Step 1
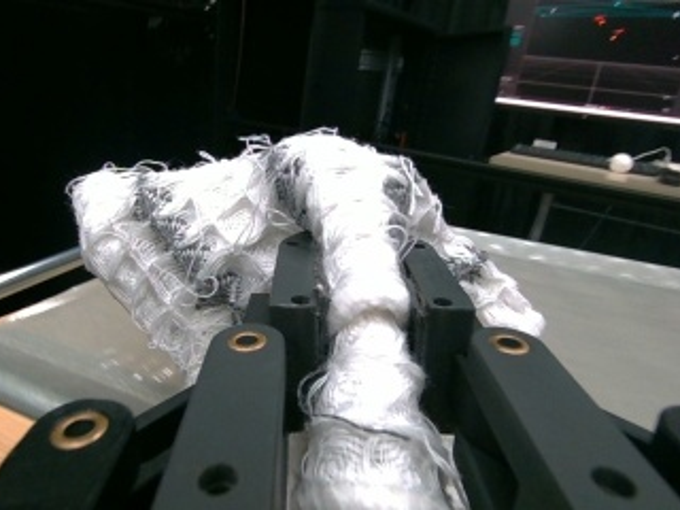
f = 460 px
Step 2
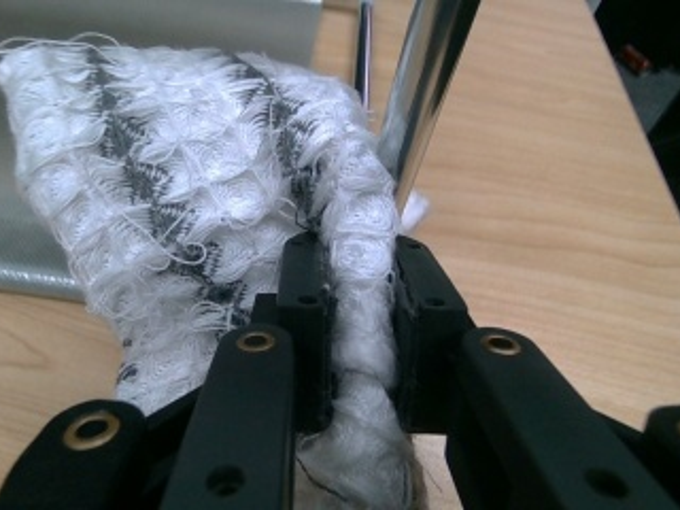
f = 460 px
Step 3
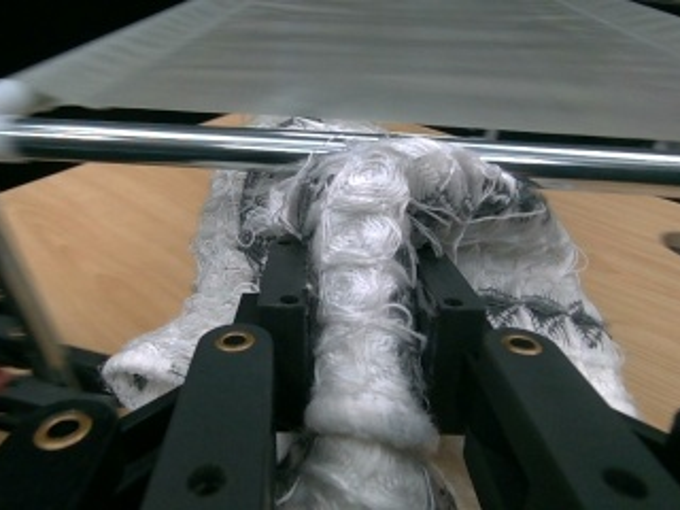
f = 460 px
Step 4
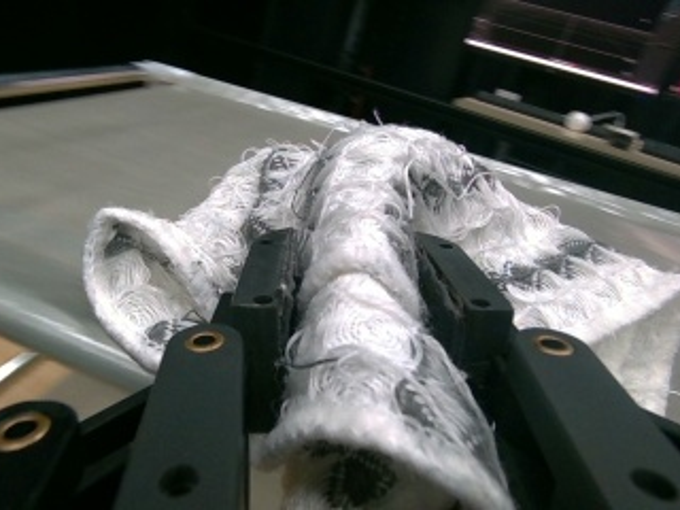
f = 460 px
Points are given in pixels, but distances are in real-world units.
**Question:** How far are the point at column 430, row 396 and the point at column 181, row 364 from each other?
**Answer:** About 4 cm

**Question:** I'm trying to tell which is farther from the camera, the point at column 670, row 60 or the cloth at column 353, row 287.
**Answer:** The point at column 670, row 60

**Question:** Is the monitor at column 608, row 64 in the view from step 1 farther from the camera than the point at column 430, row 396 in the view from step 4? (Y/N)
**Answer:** Y

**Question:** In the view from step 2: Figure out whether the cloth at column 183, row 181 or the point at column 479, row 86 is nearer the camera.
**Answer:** The cloth at column 183, row 181

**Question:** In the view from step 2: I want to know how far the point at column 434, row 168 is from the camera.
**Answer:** About 22 cm

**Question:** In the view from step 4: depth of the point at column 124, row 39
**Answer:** About 127 cm

